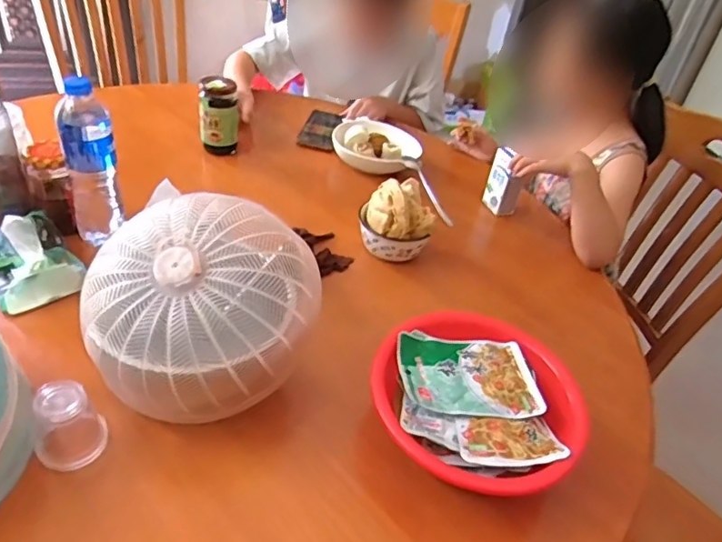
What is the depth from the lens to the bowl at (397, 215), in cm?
87.3
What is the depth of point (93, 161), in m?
0.72
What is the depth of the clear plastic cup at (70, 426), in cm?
56.9
